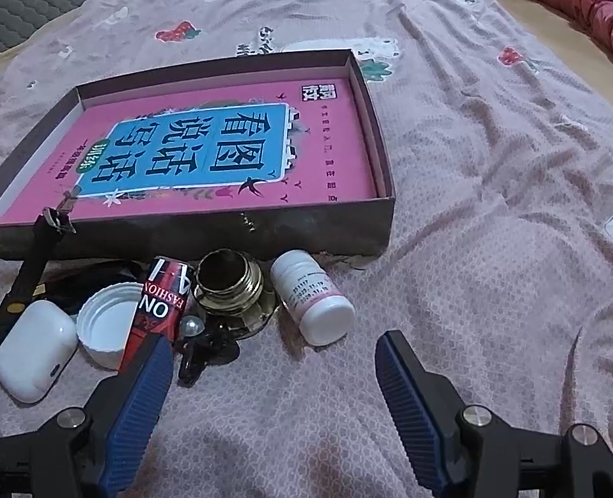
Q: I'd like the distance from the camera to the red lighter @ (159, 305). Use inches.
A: It's roughly 7.0 inches from the lens.
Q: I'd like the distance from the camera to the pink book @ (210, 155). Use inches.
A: It's roughly 11.1 inches from the lens.
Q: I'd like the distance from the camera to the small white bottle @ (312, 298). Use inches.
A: It's roughly 7.1 inches from the lens.
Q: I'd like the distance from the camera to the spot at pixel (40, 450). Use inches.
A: It's roughly 2.3 inches from the lens.
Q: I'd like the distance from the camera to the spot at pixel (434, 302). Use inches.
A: It's roughly 7.6 inches from the lens.
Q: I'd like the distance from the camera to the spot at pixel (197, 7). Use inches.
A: It's roughly 22.9 inches from the lens.
